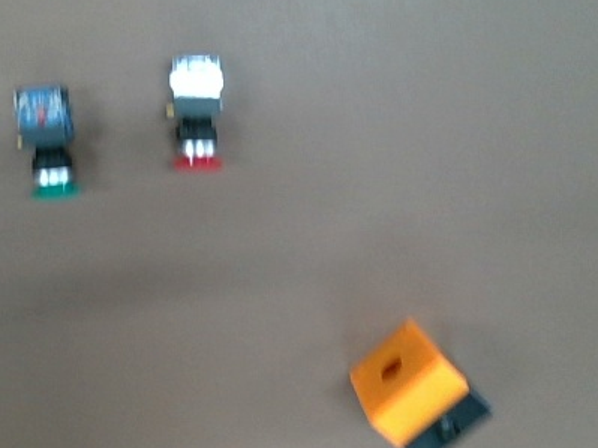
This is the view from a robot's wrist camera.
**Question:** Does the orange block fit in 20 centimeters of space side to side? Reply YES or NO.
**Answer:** YES

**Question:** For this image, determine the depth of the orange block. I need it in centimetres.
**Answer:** 43.1

